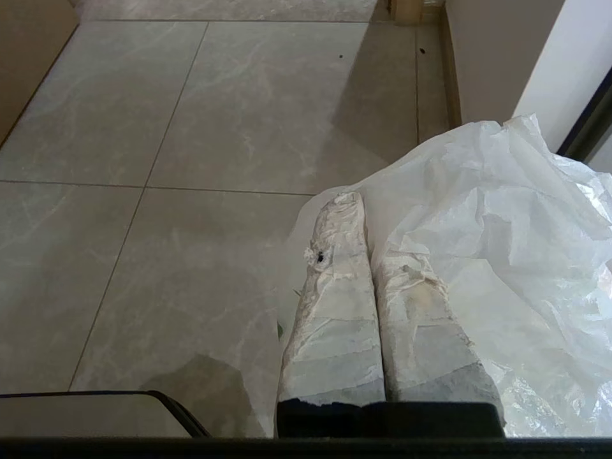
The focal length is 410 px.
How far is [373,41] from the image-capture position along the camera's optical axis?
3.731 ft

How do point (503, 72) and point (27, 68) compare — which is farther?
point (27, 68)

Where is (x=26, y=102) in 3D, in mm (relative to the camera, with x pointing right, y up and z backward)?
(-730, 333, -1108)

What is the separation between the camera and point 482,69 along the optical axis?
736mm

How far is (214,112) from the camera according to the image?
1.05 metres

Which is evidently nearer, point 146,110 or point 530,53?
point 530,53

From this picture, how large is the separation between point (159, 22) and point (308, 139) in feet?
2.21

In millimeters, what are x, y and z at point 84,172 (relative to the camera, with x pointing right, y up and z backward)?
(-517, 133, -985)

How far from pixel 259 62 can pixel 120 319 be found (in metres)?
0.74

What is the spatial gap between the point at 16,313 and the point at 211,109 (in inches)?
24.02

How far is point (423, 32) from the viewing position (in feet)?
3.73

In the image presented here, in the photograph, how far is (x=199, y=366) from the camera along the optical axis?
73.3 cm

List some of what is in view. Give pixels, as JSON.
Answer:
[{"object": "trash bag", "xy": [531, 268]}]

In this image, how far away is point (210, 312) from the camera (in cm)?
78.1

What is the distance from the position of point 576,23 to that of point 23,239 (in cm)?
105.5

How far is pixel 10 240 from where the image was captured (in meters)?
0.91

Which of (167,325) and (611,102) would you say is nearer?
(611,102)

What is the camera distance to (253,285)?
2.625ft
